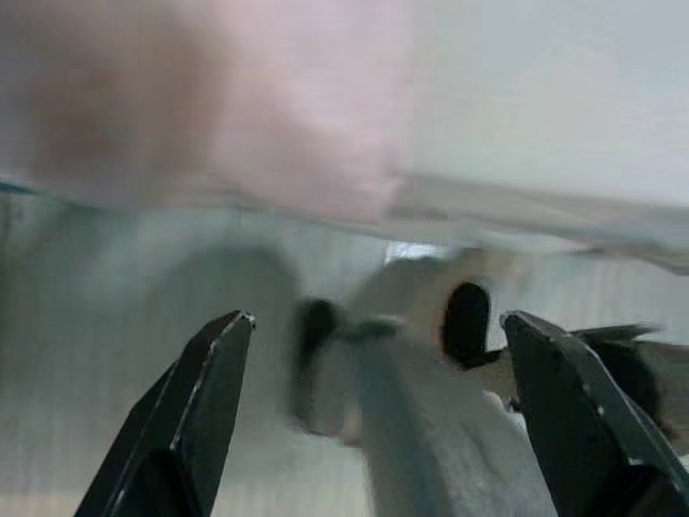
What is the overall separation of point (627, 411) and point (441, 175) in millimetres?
188

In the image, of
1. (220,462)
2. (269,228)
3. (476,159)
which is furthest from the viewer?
(269,228)

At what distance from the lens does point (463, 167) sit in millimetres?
245

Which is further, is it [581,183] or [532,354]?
[581,183]

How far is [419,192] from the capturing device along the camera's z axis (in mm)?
262

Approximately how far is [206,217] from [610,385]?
657 mm

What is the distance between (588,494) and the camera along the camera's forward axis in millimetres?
75

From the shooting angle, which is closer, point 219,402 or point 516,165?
point 219,402

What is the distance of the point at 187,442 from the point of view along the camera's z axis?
0.072 meters

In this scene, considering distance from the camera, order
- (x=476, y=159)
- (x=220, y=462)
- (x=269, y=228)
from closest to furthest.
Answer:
(x=220, y=462) → (x=476, y=159) → (x=269, y=228)

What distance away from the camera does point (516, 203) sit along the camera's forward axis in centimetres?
26.1

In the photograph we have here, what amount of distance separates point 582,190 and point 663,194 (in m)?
0.046

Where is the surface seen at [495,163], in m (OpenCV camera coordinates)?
(0.082, -0.052, 0.243)

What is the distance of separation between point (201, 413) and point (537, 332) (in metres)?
0.072

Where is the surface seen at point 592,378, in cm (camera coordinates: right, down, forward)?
(4.5, 2.3, 8.1)

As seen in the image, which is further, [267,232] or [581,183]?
[267,232]

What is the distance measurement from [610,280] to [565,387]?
0.785m

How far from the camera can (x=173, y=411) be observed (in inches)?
2.89

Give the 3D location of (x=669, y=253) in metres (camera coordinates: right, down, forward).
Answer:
(0.219, -0.002, 0.297)

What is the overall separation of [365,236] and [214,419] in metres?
0.613

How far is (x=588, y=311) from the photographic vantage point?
2.454 feet

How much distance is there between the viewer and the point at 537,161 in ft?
0.797

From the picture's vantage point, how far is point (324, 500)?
68.9 centimetres
